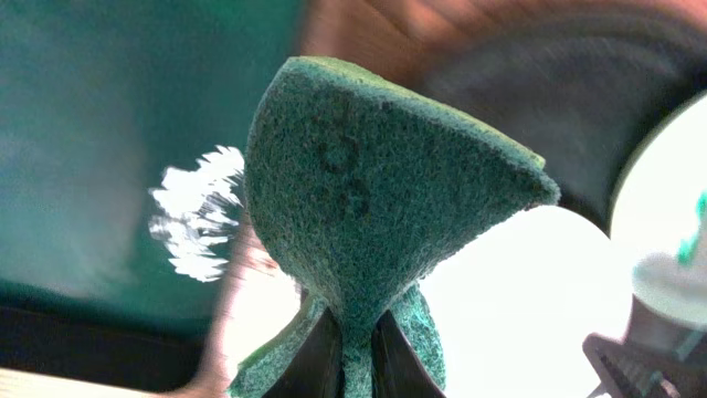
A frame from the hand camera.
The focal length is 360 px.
Question: Determine whether pixel <536, 360> is positioned at a distance of less than 700 mm from the camera.
(A) No
(B) Yes
Answer: B

Question: How far back from the lens is the green sponge located at <376, 189>?
(A) 78 mm
(B) 120 mm
(C) 51 mm
Answer: A

Question: Compare the depth of pixel <296, 24> and pixel <125, 300>. Which is farther?
(A) pixel <296, 24>
(B) pixel <125, 300>
Answer: B

Question: Estimate the distance from the camera to pixel <658, 226>.
(A) 475 mm
(B) 259 mm
Answer: B

Question: Please give distance of pixel <536, 360> from the green sponge located at <376, 189>.
(A) 283 mm
(B) 151 mm
(C) 997 mm
(D) 532 mm
Answer: A

Question: I need to know which of pixel <410, 182> and pixel <540, 284> is farther from the camera.
(A) pixel <410, 182>
(B) pixel <540, 284>
Answer: B

Question: Quick one: depth of pixel <447, 152>?
(A) 77 mm
(B) 148 mm
Answer: A

Question: Between pixel <658, 226> and pixel <296, 24>, what's the distance?
(A) 286 mm
(B) 626 mm
Answer: A

